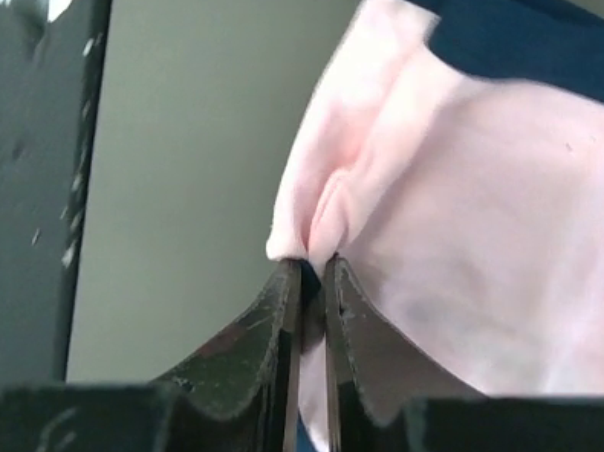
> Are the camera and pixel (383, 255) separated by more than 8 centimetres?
yes
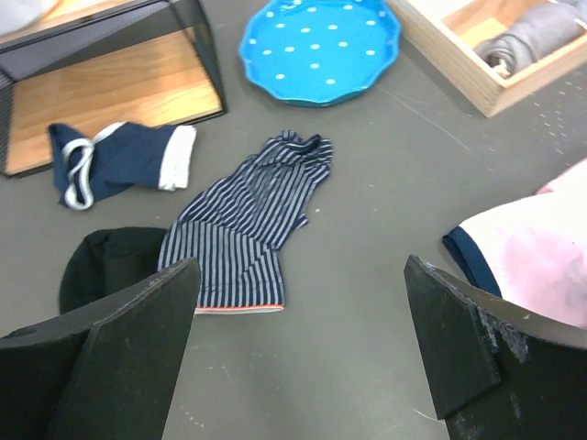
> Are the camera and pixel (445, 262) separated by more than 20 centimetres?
yes
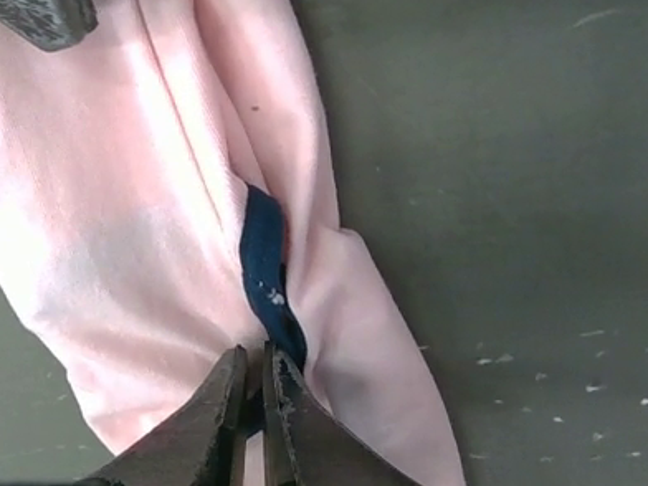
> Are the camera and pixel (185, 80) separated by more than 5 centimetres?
yes
